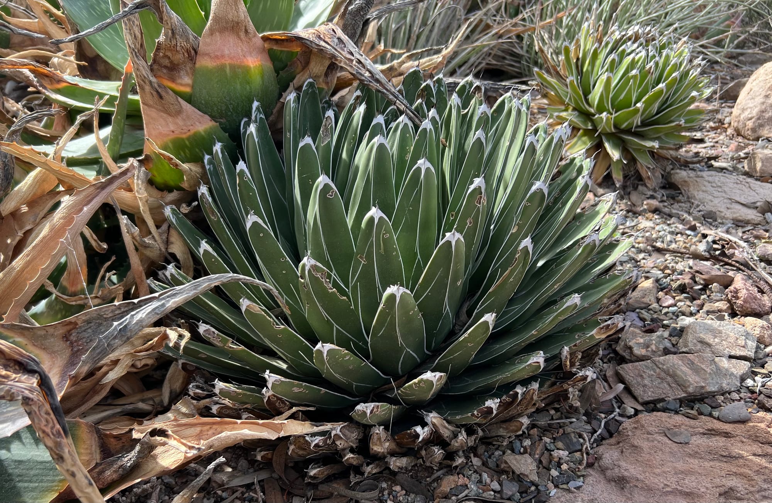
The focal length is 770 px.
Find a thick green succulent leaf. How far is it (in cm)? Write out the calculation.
Position in the image: (266, 180)
Opposite edges: (252, 108), (288, 253)
Span in pixels = √((288 − 252)² + (253 − 108)²) = 149 px
Physical span ≈ 14.6 cm
Depth = focal length × physical span ÷ span in pixels = 770 × 14.6 ÷ 149 = 75.4 cm
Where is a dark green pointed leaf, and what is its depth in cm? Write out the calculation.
Position in the image: (417, 220)
Opposite edges: (410, 287), (423, 159)
Span in pixels = √((423 − 410)² + (287 − 159)²) = 129 px
Physical span ≈ 11.2 cm
Depth = focal length × physical span ÷ span in pixels = 770 × 11.2 ÷ 129 = 66.9 cm
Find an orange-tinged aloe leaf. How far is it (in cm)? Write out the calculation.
Position in the image: (169, 118)
Opposite edges: (124, 19), (181, 187)
Span in pixels = √((181 − 124)² + (187 − 19)²) = 177 px
Physical span ≈ 17.6 cm
Depth = focal length × physical span ÷ span in pixels = 770 × 17.6 ÷ 177 = 76.6 cm
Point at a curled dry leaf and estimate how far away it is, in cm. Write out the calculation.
Position in the image: (339, 56)
Opposite edges: (267, 33), (420, 119)
Span in pixels = √((420 − 267)² + (119 − 33)²) = 176 px
Physical span ≈ 17.4 cm
Depth = focal length × physical span ÷ span in pixels = 770 × 17.4 ÷ 176 = 76.1 cm
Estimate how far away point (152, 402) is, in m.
0.783
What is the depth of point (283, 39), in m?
0.790
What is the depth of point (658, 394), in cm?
81.9
